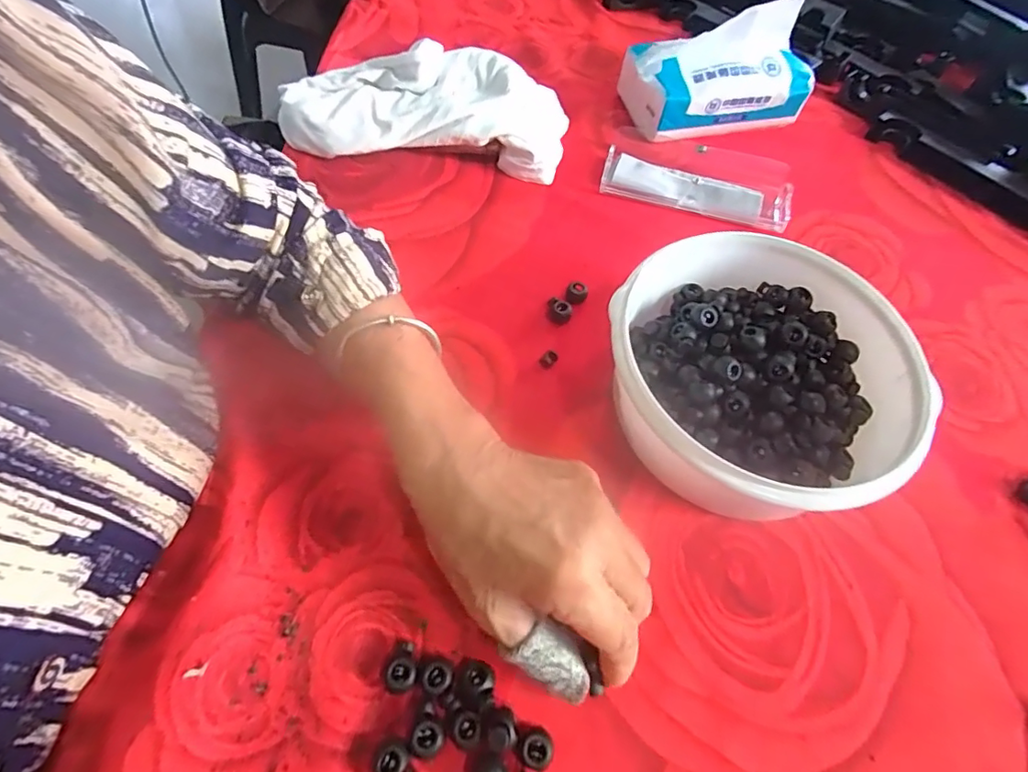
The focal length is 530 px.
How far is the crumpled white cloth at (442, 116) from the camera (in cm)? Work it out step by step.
Edge pixels: (280, 86), (569, 122)
Physical span ≈ 25.1 cm
Span in pixels = √((569 − 280)² + (122 − 86)²) = 291 px
Depth = focal length × physical span / span in pixels = 530 × 25.1 / 291 = 45.7 cm
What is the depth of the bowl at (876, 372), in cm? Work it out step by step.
Edge pixels: (612, 397), (943, 397)
Physical span ≈ 19.1 cm
Span in pixels = 943 − 612 = 331 px
Depth = focal length × physical span / span in pixels = 530 × 19.1 / 331 = 30.6 cm
